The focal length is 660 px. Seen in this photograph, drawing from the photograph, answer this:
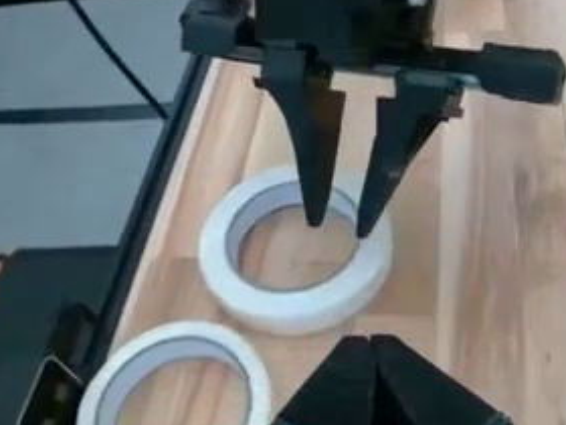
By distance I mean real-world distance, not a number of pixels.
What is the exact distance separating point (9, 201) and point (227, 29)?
1.69m

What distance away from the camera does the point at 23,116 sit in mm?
2086

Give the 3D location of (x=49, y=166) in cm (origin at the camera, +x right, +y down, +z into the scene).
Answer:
(-66.7, -12.9, 190.1)

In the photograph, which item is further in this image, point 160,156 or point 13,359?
point 160,156

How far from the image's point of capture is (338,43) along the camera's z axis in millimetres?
301

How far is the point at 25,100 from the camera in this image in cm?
214.5

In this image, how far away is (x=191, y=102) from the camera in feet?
1.69

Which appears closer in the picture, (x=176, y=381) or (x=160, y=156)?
(x=176, y=381)

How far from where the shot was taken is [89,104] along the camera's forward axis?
205.4 cm

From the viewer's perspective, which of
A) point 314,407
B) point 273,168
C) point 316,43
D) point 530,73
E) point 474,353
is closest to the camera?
point 314,407

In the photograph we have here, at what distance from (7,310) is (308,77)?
56.81 inches

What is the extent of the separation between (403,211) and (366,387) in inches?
12.81

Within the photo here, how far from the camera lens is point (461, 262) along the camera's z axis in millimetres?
368

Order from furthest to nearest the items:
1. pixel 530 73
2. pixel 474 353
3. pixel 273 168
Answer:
1. pixel 273 168
2. pixel 474 353
3. pixel 530 73

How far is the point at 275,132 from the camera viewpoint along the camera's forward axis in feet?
1.54

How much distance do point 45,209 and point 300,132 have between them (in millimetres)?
1596

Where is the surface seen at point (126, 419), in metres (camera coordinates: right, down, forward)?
(-0.084, 0.111, 0.349)

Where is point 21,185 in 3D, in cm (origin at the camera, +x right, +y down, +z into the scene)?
(-73.8, -7.6, 187.3)

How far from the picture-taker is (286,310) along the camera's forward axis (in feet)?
1.15

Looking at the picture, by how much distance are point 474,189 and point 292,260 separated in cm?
12.0

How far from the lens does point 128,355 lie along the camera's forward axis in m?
0.35

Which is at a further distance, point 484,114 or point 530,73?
point 484,114
